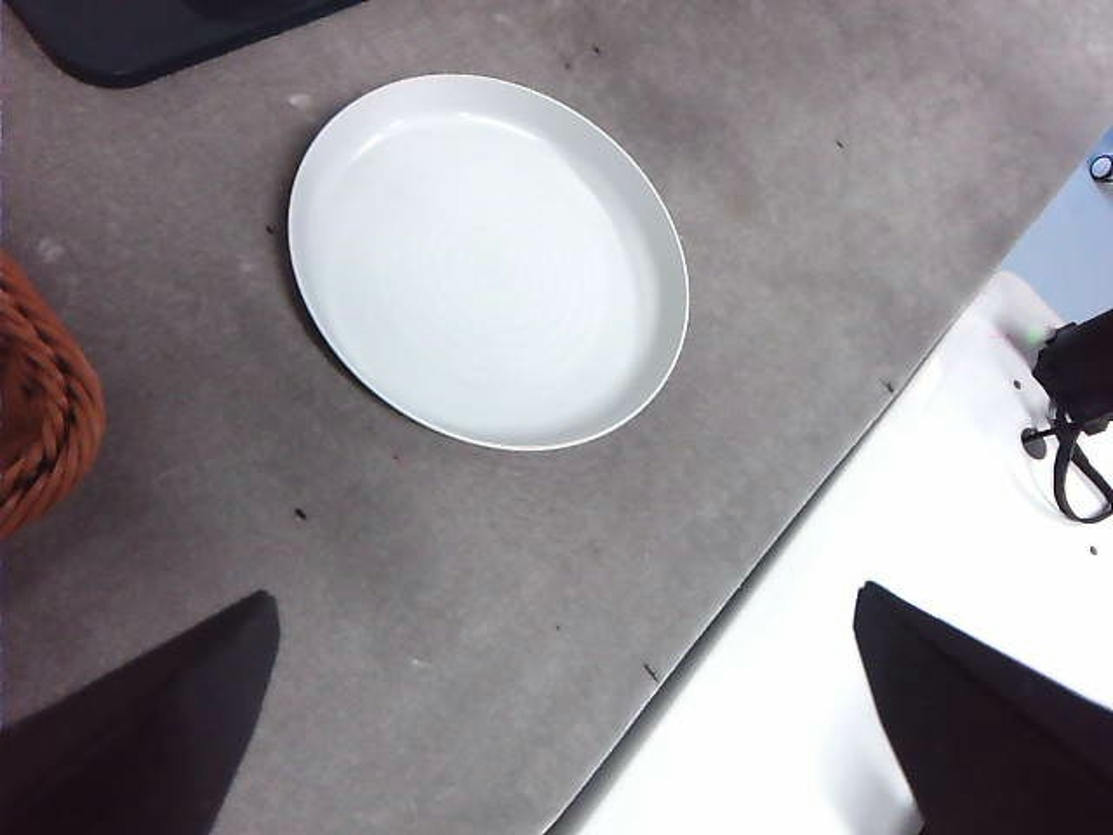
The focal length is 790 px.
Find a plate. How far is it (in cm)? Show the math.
Pixel: (489, 256)
Endpoints: (340, 113), (638, 411)
Apparent size = sqrt((638 - 340)^2 + (411 - 113)^2) = 421 px
Real size: about 18.7 cm
Distance from the camera = focal length * real size / apparent size = 790 * 18.7 / 421 = 35.1 cm
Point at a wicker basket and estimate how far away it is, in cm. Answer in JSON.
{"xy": [53, 407], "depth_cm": 22.7}
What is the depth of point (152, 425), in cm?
29.5
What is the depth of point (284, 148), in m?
0.351
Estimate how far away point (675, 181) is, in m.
0.436
